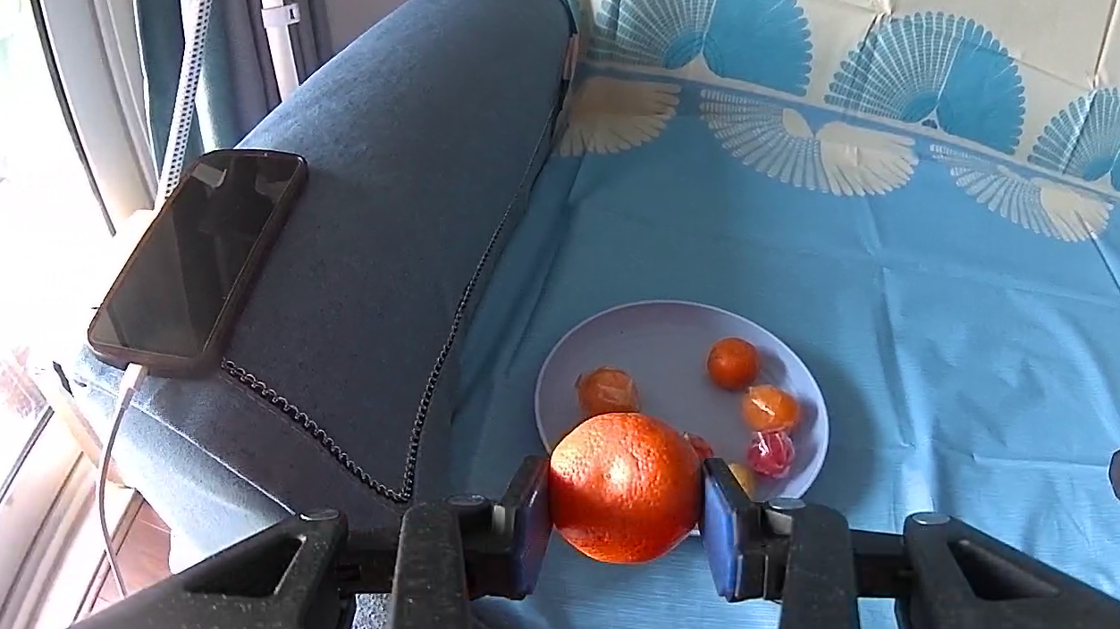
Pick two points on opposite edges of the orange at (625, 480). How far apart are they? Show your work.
True size ≈ 3.1 cm
Edge pixels: (625, 413), (625, 563)
Apparent size = 563 − 413 = 150 px
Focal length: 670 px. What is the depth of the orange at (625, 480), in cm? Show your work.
Distance from the camera = focal length × true size ÷ apparent size = 670 × 3.1 ÷ 150 = 13.8 cm
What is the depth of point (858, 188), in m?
0.68
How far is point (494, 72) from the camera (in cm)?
54.2
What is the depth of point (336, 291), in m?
0.32
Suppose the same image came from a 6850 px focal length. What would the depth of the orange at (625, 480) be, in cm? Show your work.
Distance from the camera = focal length × true size ÷ apparent size = 6850 × 3.1 ÷ 150 = 141.6 cm
